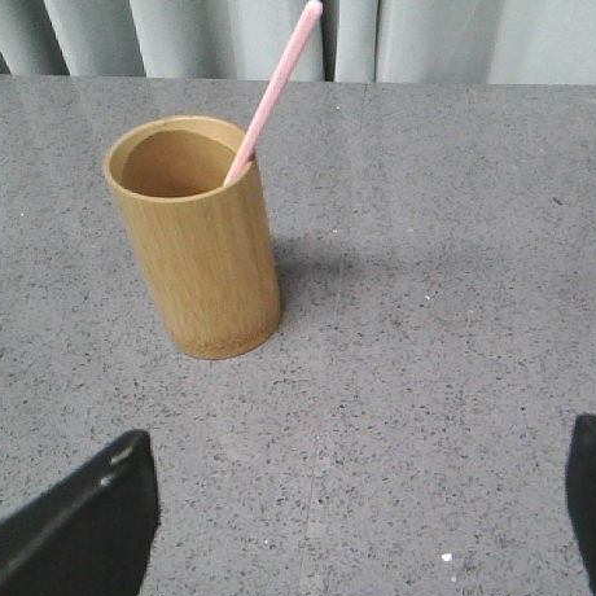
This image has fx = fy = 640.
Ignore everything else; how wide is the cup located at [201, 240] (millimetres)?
roughly 75 mm
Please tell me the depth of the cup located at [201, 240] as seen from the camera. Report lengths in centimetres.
It's 33.2 cm away.
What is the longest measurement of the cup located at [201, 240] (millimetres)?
I'd put the cup located at [201, 240] at 146 mm.
